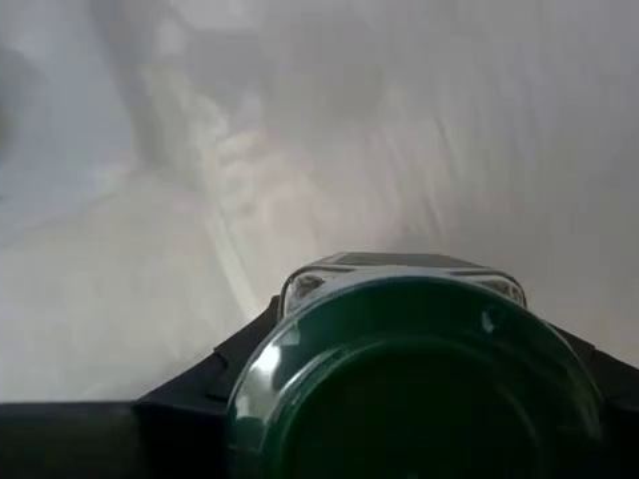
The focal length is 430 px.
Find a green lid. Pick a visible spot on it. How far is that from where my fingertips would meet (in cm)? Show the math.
Where the fingertips would meet: at (387, 319), depth ≈ 11.0 cm
Green lid: at (413, 381), depth ≈ 5.9 cm
Forward = object depth − fingertip depth = 5.9 − 11.0 = -5.1 cm
Right of the fingertips ≈ -0.1 cm
Down from the fingertips ≈ 0.0 cm
Distance = √(forward² + right² + down²) = √((-5.1)² + (-0.1)² + 0.0²) = 5.1 cm
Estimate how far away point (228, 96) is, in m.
0.218
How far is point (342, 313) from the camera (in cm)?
6.0
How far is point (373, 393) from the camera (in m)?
0.059
